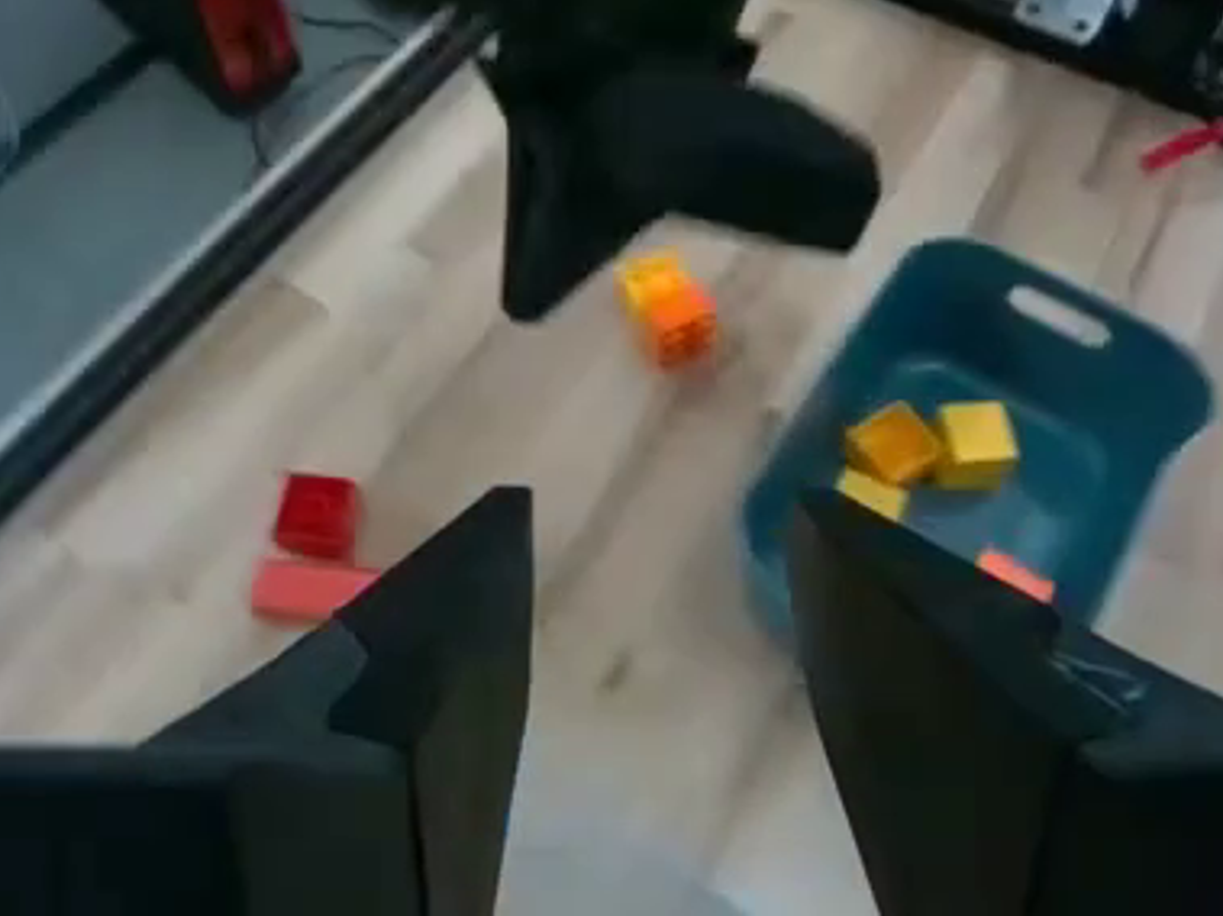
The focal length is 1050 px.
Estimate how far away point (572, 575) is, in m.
0.477
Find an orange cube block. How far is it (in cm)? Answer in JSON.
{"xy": [895, 446], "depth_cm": 48.4}
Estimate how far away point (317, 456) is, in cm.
51.0
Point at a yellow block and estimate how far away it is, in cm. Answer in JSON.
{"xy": [982, 453], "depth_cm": 47.4}
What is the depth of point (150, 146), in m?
1.779
